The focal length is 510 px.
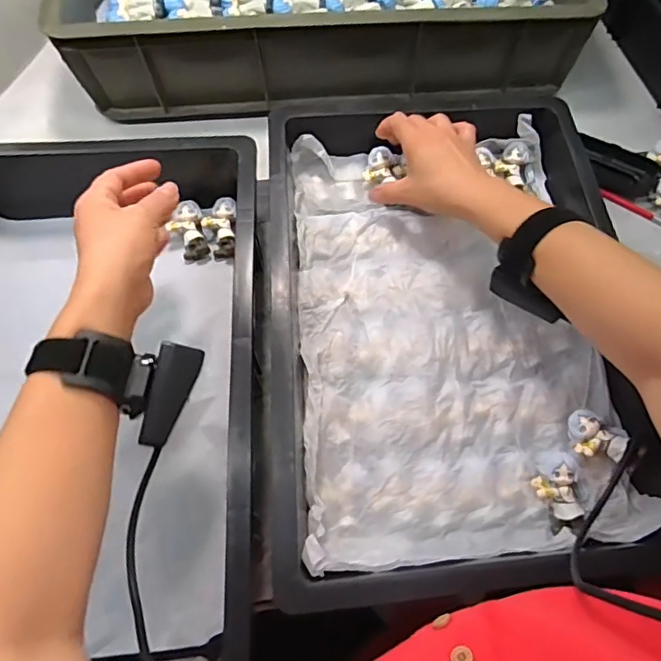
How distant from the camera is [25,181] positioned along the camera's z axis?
537 millimetres

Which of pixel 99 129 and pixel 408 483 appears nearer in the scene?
pixel 408 483

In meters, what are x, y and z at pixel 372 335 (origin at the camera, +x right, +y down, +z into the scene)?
(0.040, 0.005, 0.450)

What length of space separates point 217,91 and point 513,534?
1.792 feet

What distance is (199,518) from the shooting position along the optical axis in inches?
16.30

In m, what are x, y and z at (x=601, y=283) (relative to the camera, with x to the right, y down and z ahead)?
(0.181, -0.031, 0.322)

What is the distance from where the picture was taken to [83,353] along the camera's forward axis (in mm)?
307

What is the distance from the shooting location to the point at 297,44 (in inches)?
21.63

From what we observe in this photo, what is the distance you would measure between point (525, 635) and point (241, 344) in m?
0.26

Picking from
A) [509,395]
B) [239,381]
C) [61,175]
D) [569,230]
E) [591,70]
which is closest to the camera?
[569,230]

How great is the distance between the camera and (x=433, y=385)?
0.43 metres

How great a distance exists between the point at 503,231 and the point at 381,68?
0.29 meters

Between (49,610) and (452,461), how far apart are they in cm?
28.1

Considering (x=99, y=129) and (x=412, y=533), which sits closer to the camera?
(x=412, y=533)

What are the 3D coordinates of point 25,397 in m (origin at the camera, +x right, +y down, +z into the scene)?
(-0.167, 0.037, 0.301)

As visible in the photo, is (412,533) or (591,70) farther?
(591,70)

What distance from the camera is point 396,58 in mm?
556

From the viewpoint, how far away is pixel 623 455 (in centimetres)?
37.2

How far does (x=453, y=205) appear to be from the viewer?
41.2 cm

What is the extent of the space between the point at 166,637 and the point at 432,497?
0.705ft

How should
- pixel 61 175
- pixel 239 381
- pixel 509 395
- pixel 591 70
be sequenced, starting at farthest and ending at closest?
pixel 591 70 → pixel 61 175 → pixel 509 395 → pixel 239 381

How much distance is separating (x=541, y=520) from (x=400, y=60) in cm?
48.8

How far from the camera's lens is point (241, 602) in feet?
1.07
